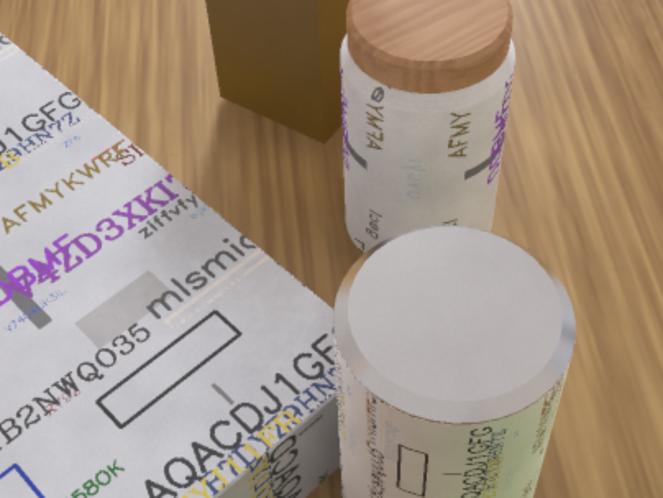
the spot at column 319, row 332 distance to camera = 362 millimetres
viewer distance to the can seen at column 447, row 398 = 265 millimetres
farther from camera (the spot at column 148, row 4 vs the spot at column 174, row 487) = The spot at column 148, row 4
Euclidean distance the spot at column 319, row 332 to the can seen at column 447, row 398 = 103 millimetres
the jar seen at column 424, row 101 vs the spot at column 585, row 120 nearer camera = The jar seen at column 424, row 101
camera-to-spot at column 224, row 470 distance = 330 millimetres
